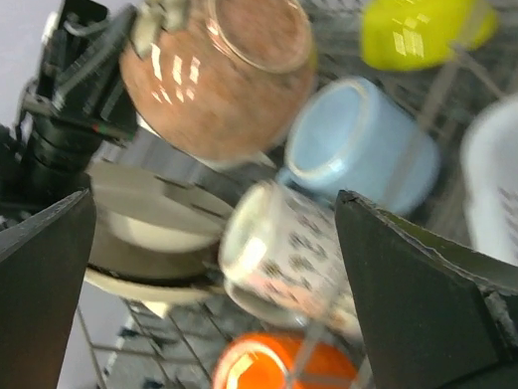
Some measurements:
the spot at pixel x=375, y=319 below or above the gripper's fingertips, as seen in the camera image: below
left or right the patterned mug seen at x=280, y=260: right
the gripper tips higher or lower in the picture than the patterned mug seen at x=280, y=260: higher
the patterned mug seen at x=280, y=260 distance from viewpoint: 304mm
